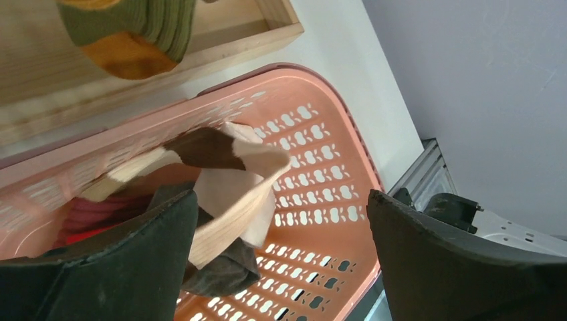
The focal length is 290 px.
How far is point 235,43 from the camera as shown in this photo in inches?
13.77

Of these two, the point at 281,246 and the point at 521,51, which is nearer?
the point at 281,246

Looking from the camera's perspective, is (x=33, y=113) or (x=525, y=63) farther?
(x=525, y=63)

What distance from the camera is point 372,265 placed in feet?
0.822

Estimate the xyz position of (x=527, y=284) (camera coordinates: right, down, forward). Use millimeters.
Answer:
(44, 22, 52)

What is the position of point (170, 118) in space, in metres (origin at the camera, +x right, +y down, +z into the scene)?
(-0.068, -0.026, 0.169)

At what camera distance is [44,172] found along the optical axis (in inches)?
5.23

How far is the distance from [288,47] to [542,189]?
632 millimetres

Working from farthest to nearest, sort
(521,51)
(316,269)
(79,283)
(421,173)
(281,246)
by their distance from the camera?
(421,173) > (521,51) > (281,246) > (316,269) > (79,283)

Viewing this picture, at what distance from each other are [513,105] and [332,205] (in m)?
0.537

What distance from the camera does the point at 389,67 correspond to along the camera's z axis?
2.142 feet

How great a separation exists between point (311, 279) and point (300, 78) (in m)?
0.185

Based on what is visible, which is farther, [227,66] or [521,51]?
[521,51]

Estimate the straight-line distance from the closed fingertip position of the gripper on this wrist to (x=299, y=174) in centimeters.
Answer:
16.6

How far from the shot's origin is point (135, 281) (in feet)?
0.284

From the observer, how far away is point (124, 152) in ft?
0.626

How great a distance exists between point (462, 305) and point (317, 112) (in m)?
0.207

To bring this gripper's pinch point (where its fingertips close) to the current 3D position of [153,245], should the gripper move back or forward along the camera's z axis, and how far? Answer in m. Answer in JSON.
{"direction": "back", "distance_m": 0.051}

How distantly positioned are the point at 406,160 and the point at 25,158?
632mm

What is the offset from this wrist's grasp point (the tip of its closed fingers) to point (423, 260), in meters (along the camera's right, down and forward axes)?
(0.045, 0.013, -0.061)

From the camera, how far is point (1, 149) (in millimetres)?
241

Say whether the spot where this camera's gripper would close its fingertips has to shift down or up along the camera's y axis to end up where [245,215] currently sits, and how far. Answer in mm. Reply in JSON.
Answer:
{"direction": "down", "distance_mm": 30}

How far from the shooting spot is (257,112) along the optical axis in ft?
0.923

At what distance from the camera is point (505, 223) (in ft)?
1.323

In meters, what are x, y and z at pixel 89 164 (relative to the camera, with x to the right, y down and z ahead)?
(-0.116, 0.002, 0.169)

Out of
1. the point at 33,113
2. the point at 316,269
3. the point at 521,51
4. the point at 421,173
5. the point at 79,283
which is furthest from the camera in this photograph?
the point at 421,173

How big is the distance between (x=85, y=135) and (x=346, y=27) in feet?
1.813
